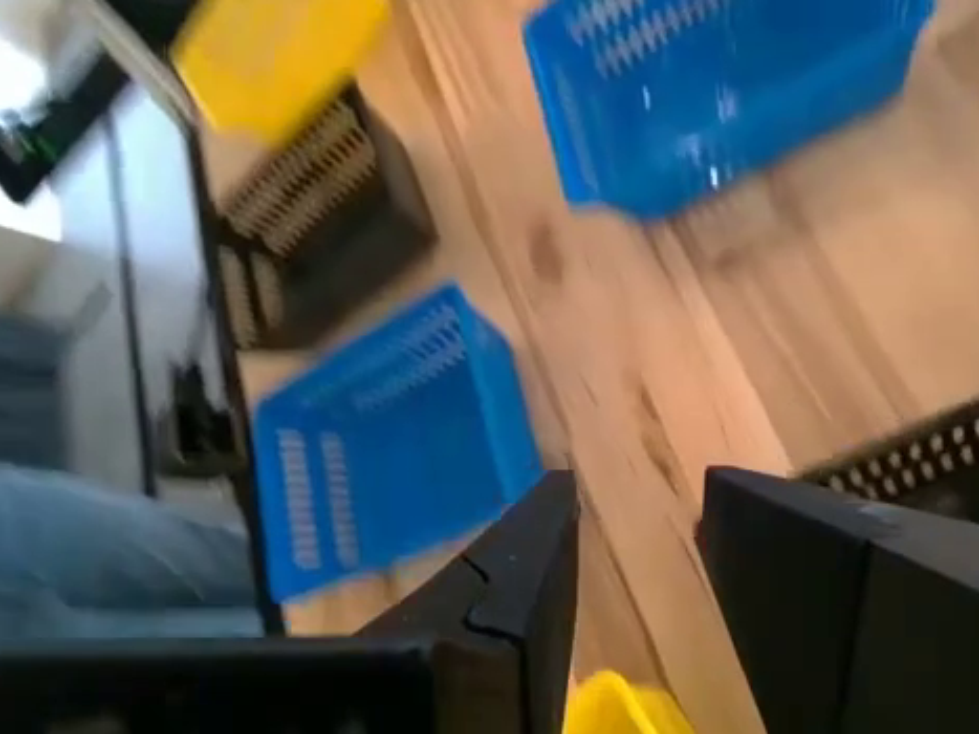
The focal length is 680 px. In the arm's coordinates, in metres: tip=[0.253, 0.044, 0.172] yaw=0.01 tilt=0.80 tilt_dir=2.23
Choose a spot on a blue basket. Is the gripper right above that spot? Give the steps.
Blue basket: at (690, 84)
Where the gripper would land: (862, 530)
Gap right in the picture: about -0.059 m
Gap up in the picture: about 0.218 m
Picture right, in the arm's axes = (cos(yaw), sin(yaw)) = (cos(0.01), sin(0.01)) = (1.000, 0.010)
Picture up, in the arm's axes = (-sin(yaw), cos(yaw)) = (-0.010, 1.000)
Move = gap right * picture right + gap up * picture up = -0.059 * (1.000, 0.010) + 0.218 * (-0.010, 1.000) = (-0.061, 0.217) m
New position = tip + move = (0.253, 0.044) + (-0.061, 0.217) = (0.192, 0.261) m
Length of the move = sqrt((-0.061)^2 + 0.217^2) = 0.225 m
Lined up (within 0.02 m)? 0.225 >= 0.02, so no
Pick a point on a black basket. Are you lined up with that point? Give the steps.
Black basket: at (323, 221)
Where the gripper would land: (862, 530)
Gap right in the picture: about -0.322 m
Gap up in the picture: about 0.209 m
Picture right, in the arm's axes = (cos(yaw), sin(yaw)) = (cos(0.01), sin(0.01)) = (1.000, 0.010)
Picture up, in the arm's axes = (-sin(yaw), cos(yaw)) = (-0.010, 1.000)
Move = gap right * picture right + gap up * picture up = -0.322 * (1.000, 0.010) + 0.209 * (-0.010, 1.000) = (-0.324, 0.206) m
New position = tip + move = (0.253, 0.044) + (-0.324, 0.206) = (-0.071, 0.250) m
Length of the move = sqrt((-0.324)^2 + 0.206^2) = 0.384 m
Lined up (within 0.02 m)? 0.384 >= 0.02, so no
